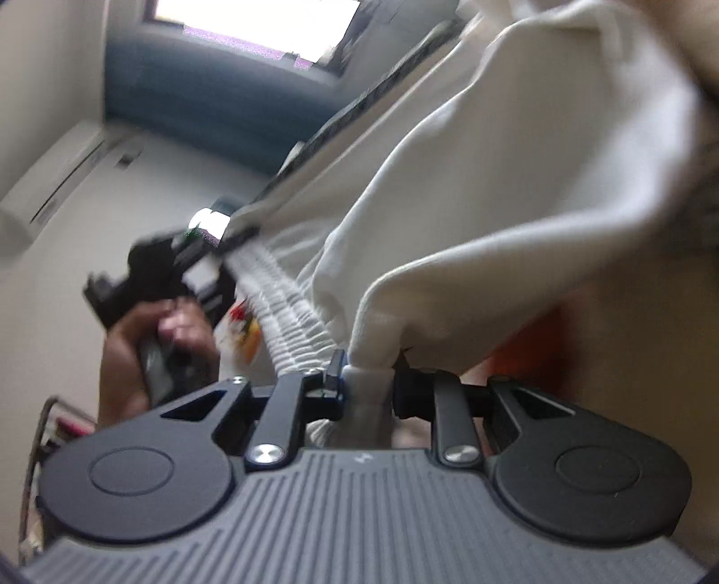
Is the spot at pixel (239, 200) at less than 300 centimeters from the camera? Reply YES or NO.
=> YES.
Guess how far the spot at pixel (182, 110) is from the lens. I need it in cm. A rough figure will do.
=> 180 centimeters.
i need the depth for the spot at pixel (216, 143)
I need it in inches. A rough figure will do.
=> 79 inches.
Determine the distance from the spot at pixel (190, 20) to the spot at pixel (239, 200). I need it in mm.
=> 1361 millimeters.
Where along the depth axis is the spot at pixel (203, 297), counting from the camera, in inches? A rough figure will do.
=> 14 inches.
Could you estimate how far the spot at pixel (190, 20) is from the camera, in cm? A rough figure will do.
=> 146 centimeters.
